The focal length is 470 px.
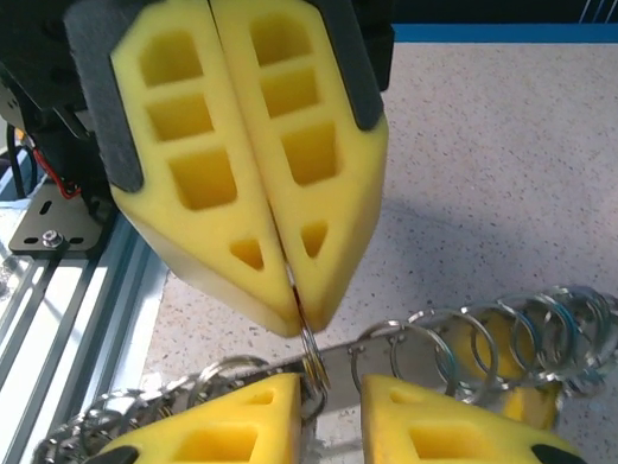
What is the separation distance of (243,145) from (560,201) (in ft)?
1.25

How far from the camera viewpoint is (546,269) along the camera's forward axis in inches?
13.49

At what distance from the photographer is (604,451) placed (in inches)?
10.18

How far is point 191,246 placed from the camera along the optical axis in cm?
8.0

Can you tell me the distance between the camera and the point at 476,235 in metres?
0.37

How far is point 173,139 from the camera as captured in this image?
0.09m

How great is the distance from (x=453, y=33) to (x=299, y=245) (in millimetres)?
616

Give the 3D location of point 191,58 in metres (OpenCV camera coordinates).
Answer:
(-0.022, -0.033, 0.089)

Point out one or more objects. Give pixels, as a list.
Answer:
- keyring (477, 338)

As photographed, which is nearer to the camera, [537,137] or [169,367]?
[169,367]

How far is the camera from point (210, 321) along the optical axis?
1.053ft

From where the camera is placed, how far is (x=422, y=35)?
1.973 feet

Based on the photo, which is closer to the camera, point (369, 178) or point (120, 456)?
point (120, 456)

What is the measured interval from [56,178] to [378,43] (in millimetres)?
322

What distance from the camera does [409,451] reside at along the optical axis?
0.06m

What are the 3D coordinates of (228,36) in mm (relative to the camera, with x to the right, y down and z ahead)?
(-15, -36, 86)

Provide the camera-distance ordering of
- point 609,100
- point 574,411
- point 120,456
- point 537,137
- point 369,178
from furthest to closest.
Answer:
point 609,100 → point 537,137 → point 574,411 → point 369,178 → point 120,456

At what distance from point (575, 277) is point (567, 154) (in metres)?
0.15
